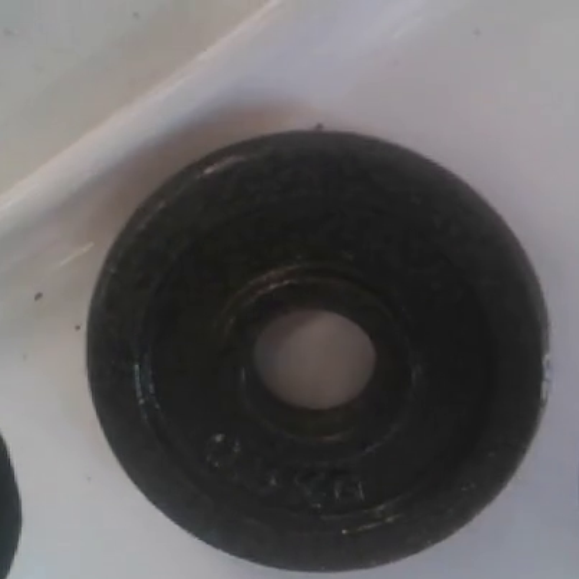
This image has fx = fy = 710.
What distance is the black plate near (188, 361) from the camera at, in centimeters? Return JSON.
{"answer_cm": 14}

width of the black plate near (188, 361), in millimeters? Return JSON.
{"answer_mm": 90}

